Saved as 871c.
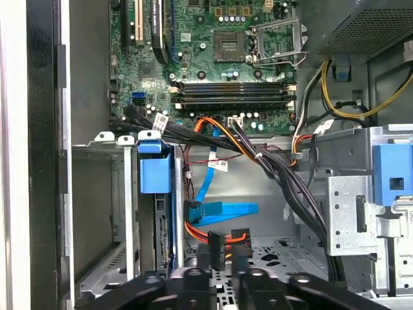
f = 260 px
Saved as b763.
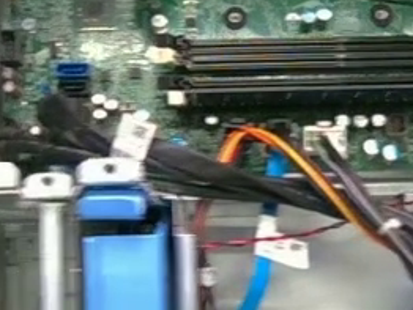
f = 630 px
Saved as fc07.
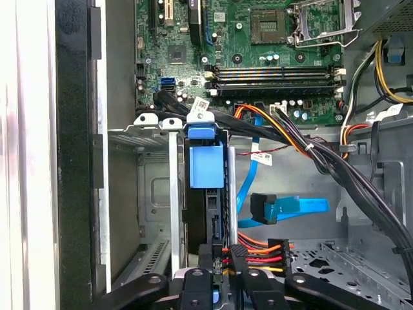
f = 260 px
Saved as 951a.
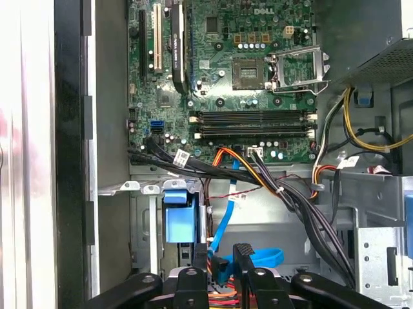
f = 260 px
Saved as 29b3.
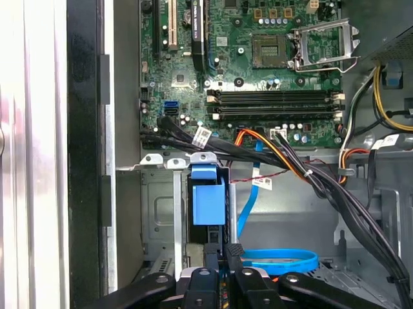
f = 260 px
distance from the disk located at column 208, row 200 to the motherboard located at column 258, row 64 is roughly 8.4 inches
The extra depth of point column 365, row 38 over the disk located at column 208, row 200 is 4.2 inches.
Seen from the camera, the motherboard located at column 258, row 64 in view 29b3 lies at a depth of 12.3 inches.
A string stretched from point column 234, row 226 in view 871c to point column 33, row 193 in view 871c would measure 9.8 inches.
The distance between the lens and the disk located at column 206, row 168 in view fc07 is 6.3 inches.
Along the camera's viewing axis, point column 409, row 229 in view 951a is 7.3 inches out.
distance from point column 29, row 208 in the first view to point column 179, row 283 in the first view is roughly 5.2 inches
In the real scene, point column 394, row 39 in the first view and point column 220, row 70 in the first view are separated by 7.9 inches, point to point.
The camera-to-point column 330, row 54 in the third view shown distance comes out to 12.0 inches.
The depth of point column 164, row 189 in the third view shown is 12.5 inches.
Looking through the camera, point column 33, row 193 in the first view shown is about 7.0 inches away.
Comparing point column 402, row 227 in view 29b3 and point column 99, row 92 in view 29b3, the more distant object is point column 402, row 227 in view 29b3.
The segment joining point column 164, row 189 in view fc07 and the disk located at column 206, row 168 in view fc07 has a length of 6.6 inches.
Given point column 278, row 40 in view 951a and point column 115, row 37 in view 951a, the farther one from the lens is point column 278, row 40 in view 951a.
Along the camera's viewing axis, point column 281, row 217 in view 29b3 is 12.9 inches out.
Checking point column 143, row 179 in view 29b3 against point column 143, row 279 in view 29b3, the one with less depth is point column 143, row 279 in view 29b3.
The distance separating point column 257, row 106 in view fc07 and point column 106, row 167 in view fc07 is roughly 6.9 inches.
